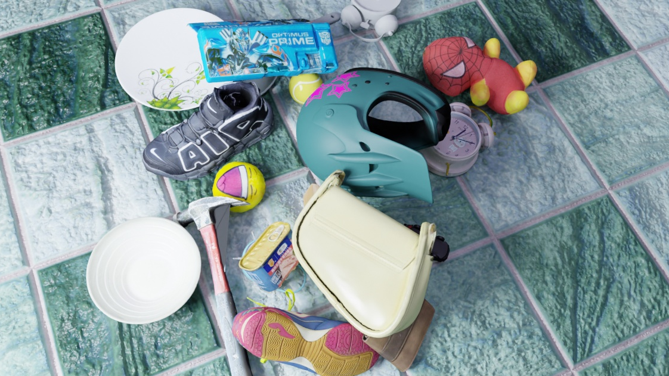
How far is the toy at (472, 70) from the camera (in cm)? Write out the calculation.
Edge pixels: (425, 47), (530, 84)
Real size parallel to the image plane ≈ 21.2 cm
Apparent size = √((530 − 425)² + (84 − 47)²) = 111 px
Focal length ≈ 550 px
Depth = focal length × real size / apparent size = 550 × 21.2 / 111 = 105.0 cm
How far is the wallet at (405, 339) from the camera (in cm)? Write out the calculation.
Edge pixels: (369, 346), (434, 309)
Real size parallel to the image plane ≈ 11.9 cm
Apparent size = √((434 − 369)² + (346 − 309)²) = 75 px
Depth = focal length × real size / apparent size = 550 × 11.9 / 75 = 87.3 cm
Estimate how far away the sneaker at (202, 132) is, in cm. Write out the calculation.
Edge pixels: (147, 170), (264, 98)
Real size parallel to the image plane ≈ 23.5 cm
Apparent size = √((264 − 147)² + (170 − 98)²) = 137 px
Depth = focal length × real size / apparent size = 550 × 23.5 / 137 = 94.3 cm
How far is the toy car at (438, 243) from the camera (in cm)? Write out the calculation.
Edge pixels: (412, 224), (443, 262)
Real size parallel to the image plane ≈ 8.4 cm
Apparent size = √((443 − 412)² + (262 − 224)²) = 49 px
Depth = focal length × real size / apparent size = 550 × 8.4 / 49 = 94.3 cm
